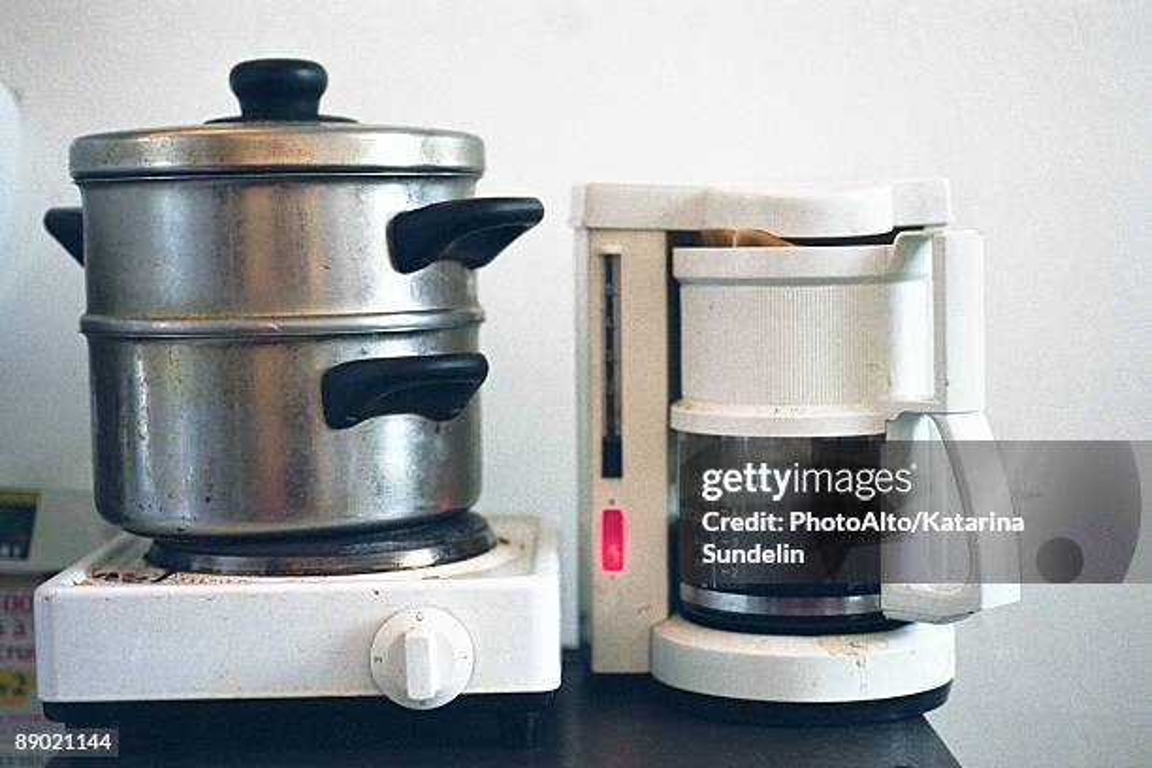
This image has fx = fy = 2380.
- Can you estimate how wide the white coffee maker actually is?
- 0.22 m.
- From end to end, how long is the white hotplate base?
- 0.26 m.
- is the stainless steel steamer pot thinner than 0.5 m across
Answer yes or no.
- Yes.
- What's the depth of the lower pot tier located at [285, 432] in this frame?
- 1.21 m.
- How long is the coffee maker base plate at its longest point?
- 0.16 m.
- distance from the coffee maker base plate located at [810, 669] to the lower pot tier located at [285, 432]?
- 0.30 m.
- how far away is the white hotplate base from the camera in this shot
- 1.20 m.
